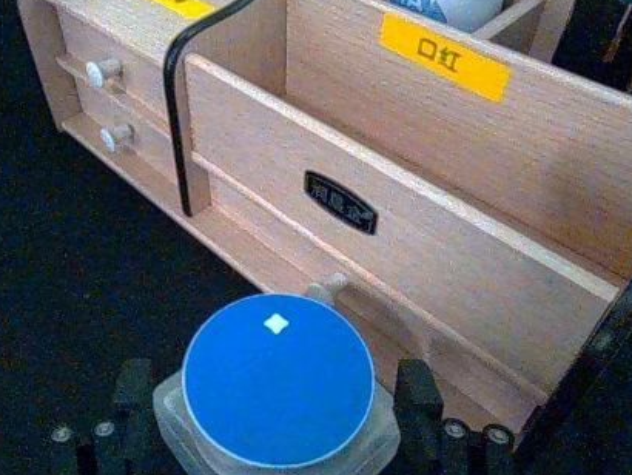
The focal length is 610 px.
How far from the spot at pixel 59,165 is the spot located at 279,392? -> Roughly 203 millimetres.
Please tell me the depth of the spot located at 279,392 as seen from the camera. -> Roughly 168 millimetres.
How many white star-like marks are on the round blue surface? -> There is one white mark on it.
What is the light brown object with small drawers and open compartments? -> A wooden desktop organizer
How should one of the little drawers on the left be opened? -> Pull its knob gently outward
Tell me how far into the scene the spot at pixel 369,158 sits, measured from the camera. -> Roughly 182 millimetres.
